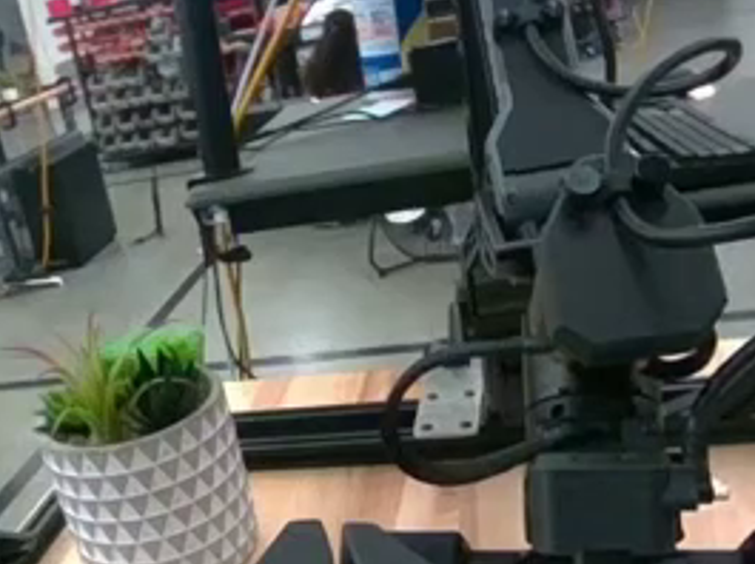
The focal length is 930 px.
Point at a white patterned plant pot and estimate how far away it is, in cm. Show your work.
Location: (158, 502)
Edges: (76, 535), (247, 473)
Apparent span = √((247 − 76)² + (535 − 473)²) = 182 px
Real span ≈ 12.4 cm
Distance from the camera = focal length × real span ÷ apparent span = 930 × 12.4 ÷ 182 = 63.4 cm
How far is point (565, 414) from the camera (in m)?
0.352
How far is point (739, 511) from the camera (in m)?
0.596
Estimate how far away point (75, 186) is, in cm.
403.3
